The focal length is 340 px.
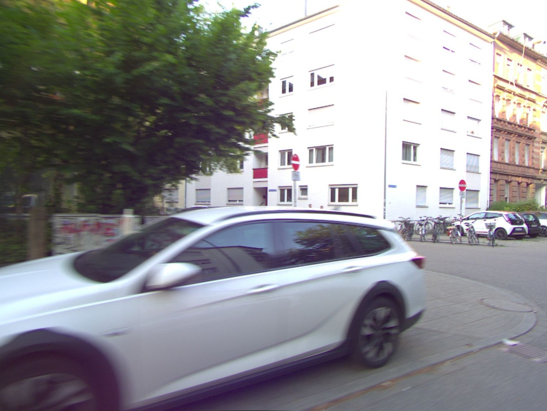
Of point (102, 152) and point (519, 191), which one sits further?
point (519, 191)

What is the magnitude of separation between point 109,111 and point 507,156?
3485 centimetres

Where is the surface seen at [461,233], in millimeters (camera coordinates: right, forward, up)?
(10406, 19358, -1495)

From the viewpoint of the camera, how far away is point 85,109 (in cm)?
607

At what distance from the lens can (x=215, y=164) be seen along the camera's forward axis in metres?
12.4

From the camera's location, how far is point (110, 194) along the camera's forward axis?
6.49m

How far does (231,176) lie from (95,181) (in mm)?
23492

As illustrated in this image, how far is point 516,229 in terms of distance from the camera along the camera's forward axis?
1825 cm

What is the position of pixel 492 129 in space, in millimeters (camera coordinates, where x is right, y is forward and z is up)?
(18566, 29745, 6182)

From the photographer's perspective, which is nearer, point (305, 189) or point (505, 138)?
point (305, 189)

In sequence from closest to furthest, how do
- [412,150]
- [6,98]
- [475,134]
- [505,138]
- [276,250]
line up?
[276,250] → [6,98] → [412,150] → [475,134] → [505,138]

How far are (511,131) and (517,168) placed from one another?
3430 mm

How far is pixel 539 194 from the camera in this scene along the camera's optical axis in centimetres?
3559

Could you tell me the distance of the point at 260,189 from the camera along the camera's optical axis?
97.3 feet

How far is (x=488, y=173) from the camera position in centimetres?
2936

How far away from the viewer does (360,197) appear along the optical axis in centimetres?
2298

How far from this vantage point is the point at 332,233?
329cm

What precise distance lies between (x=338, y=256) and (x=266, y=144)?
25117 millimetres

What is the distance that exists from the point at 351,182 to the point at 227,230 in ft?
70.7

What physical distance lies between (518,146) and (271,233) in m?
37.7

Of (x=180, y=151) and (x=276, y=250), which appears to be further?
(x=180, y=151)

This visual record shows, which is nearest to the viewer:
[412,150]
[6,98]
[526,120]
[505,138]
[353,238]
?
[353,238]

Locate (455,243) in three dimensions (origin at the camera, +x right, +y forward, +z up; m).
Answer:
(7.31, 14.00, -1.49)
